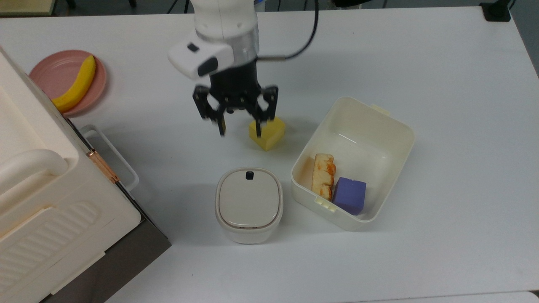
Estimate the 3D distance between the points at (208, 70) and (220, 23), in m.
0.065
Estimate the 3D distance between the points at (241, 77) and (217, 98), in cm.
8.0
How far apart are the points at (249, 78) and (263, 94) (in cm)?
5.3
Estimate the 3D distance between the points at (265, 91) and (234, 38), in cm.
12.8
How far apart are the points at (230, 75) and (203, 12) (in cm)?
10.0
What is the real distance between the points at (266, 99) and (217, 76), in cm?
9.5
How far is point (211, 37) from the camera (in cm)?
49.7
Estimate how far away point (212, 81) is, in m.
0.574
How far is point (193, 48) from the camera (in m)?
0.508
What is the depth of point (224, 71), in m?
0.544
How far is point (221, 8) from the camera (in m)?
0.465
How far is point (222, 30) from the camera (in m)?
0.488
